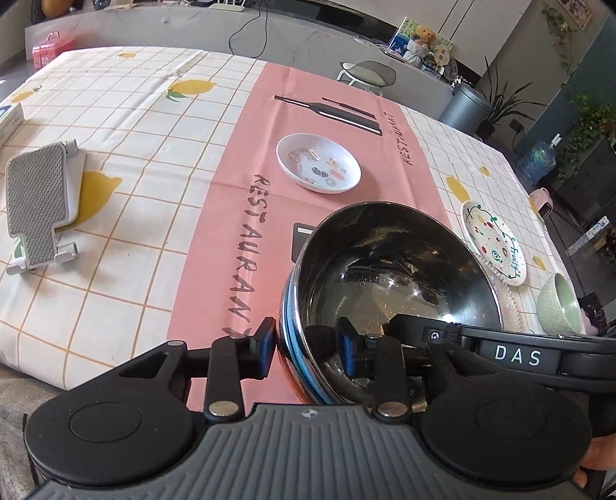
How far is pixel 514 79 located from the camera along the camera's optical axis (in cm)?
146.4

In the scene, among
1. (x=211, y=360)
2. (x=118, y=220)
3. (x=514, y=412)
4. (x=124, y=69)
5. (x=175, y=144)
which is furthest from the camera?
(x=124, y=69)

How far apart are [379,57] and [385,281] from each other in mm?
1681

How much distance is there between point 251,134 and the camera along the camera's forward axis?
0.31 meters

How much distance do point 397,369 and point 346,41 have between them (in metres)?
1.73

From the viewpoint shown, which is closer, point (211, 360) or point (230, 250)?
point (211, 360)

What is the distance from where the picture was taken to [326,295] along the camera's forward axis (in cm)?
16.8

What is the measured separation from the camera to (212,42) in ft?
4.06

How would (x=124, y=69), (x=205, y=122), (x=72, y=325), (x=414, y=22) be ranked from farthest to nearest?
(x=414, y=22) → (x=124, y=69) → (x=205, y=122) → (x=72, y=325)

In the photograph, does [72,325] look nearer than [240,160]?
Yes

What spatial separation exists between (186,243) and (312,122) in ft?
0.84

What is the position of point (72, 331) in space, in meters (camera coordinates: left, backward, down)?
(0.164, -0.144, 0.052)

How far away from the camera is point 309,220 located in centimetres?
26.6

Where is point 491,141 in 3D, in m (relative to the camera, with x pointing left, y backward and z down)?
(-1.551, -1.936, -0.977)

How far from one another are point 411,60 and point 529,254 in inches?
63.35

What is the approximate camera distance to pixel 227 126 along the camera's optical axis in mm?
310

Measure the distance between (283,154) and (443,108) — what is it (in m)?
1.79

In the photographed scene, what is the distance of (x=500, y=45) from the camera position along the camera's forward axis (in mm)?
1270

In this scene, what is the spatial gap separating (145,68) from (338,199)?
1.303 ft

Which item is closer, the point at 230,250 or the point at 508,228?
the point at 230,250

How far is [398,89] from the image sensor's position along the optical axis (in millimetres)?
1502

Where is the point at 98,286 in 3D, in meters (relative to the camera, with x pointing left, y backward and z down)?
(0.153, -0.168, 0.022)

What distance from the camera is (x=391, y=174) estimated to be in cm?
36.0
